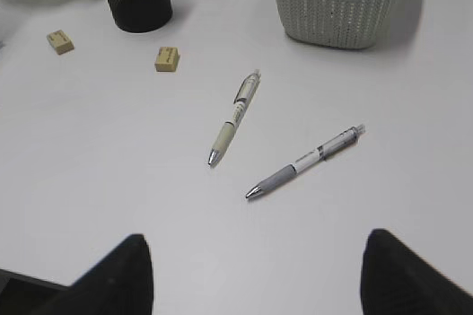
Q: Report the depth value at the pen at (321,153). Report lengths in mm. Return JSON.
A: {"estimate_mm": 421}
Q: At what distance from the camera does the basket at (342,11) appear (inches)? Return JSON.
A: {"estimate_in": 18.8}
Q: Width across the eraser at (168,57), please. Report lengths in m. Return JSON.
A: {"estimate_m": 0.025}
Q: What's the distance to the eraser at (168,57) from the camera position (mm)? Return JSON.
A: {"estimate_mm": 512}
